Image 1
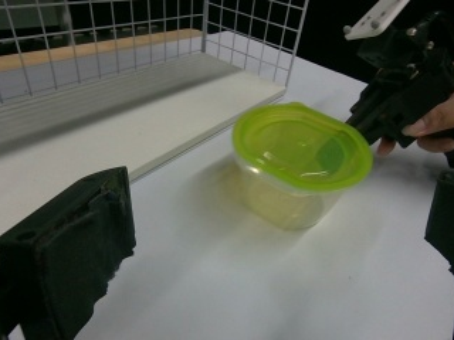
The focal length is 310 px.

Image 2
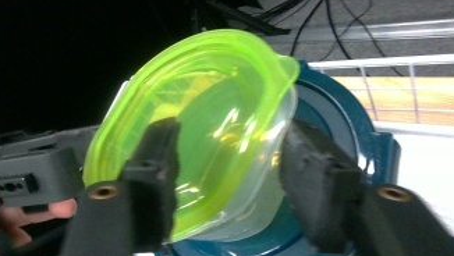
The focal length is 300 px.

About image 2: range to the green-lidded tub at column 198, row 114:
151 mm
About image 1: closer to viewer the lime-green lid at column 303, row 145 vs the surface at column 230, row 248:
the surface at column 230, row 248
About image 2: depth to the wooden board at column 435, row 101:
421 mm
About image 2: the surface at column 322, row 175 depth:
79 mm
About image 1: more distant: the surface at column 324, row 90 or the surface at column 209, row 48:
the surface at column 209, row 48
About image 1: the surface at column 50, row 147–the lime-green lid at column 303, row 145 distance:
205 mm
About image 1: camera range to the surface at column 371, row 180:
303 mm
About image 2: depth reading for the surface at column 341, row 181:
76 mm
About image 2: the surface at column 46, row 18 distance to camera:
1022 mm
